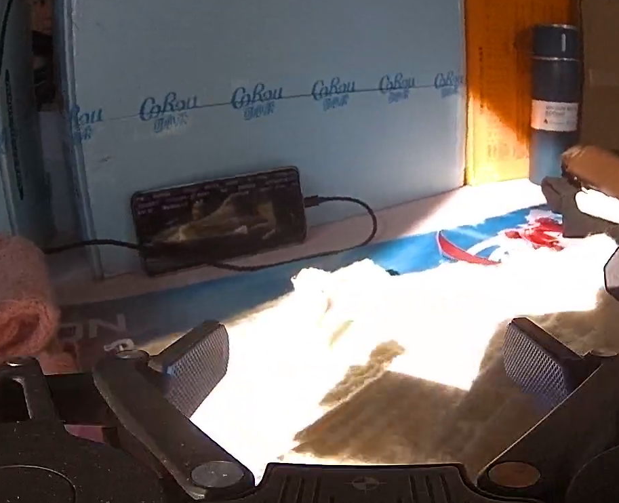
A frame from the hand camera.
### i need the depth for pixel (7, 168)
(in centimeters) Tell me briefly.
Looks like 36.6 cm.

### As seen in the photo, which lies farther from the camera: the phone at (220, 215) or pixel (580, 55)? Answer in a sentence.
It would be pixel (580, 55).

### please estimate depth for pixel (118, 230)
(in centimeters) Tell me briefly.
41.4 cm, roughly.

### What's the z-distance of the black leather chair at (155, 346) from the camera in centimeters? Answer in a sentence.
I don't see the black leather chair anywhere in the frame.

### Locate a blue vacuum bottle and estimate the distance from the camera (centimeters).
(556, 97), 57.4 cm

